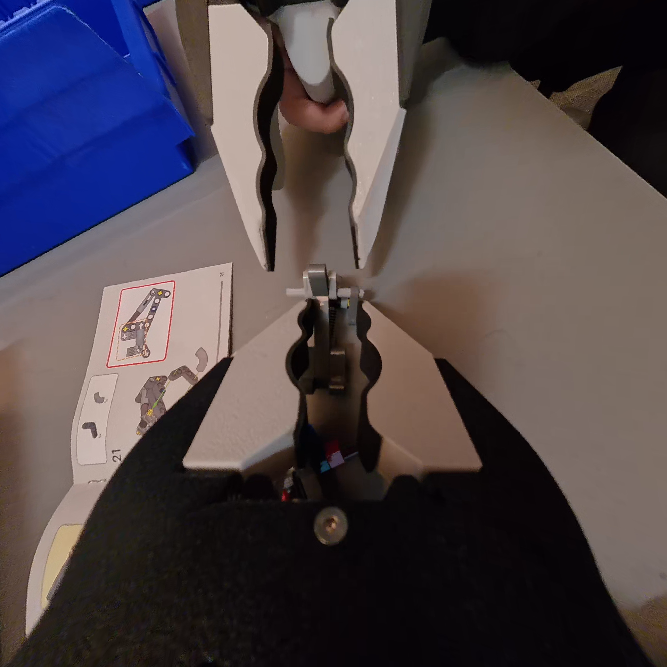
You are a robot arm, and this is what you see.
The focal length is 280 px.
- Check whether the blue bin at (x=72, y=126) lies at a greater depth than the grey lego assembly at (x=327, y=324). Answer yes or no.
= Yes
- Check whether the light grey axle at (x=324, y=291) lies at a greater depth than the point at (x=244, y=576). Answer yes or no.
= Yes
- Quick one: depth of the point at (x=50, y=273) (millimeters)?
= 225
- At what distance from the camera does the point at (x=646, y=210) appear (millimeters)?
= 156
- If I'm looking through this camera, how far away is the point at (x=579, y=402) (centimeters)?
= 14
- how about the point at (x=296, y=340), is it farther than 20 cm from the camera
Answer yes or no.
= No
